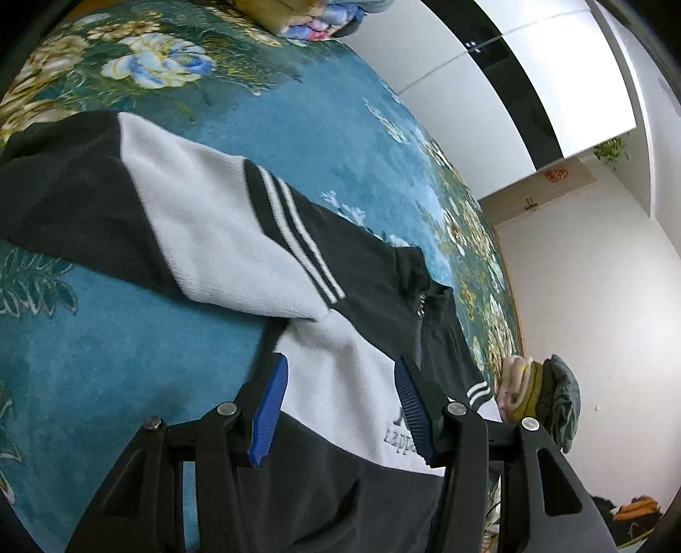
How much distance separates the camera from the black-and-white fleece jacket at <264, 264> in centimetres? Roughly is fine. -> Looks like 19 cm.
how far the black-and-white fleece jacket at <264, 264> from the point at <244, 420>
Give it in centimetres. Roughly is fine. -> It's about 14 cm.
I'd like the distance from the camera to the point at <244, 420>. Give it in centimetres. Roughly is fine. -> Somewhere near 7 cm.
